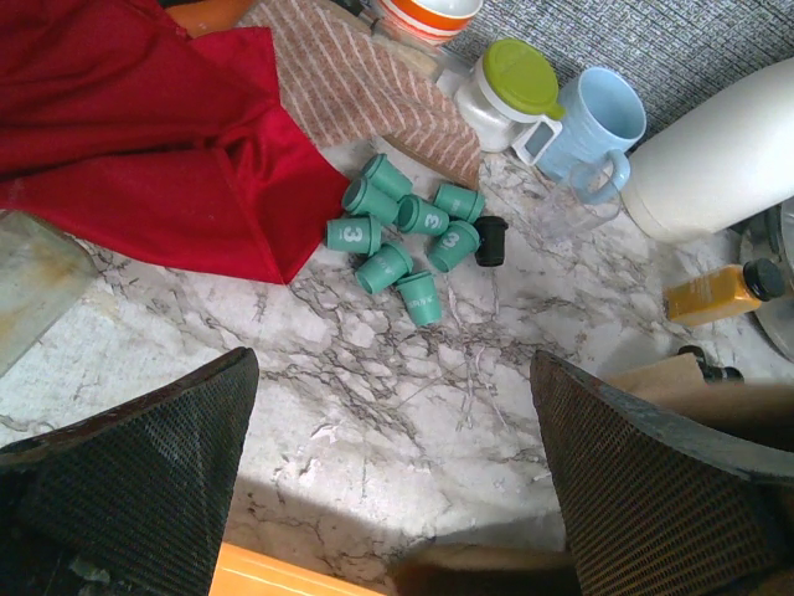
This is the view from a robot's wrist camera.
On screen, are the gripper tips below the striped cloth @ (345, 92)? yes
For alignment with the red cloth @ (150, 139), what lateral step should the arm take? left 175 millimetres
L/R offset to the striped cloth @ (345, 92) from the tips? left 38 millimetres
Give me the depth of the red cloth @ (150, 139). ~355 millimetres
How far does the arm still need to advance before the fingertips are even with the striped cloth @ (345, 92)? ~327 millimetres
